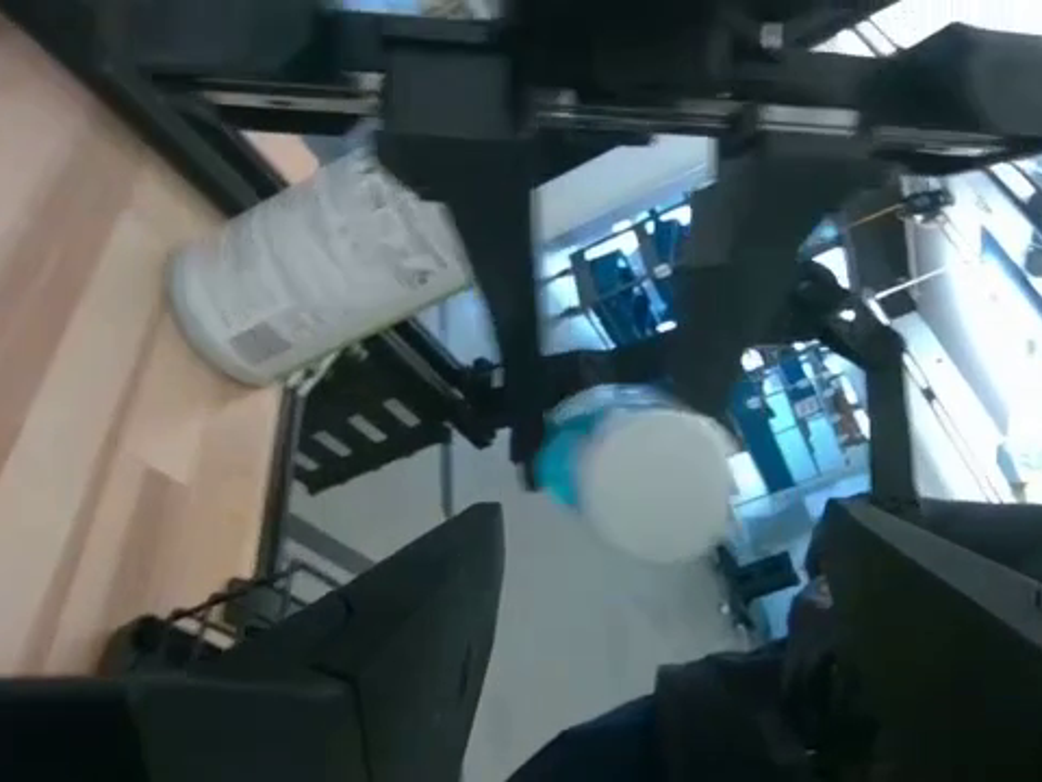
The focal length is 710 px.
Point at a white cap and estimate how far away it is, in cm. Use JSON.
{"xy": [654, 459], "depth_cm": 10.1}
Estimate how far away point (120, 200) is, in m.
0.428
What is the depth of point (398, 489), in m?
2.188
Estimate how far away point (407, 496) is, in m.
2.225
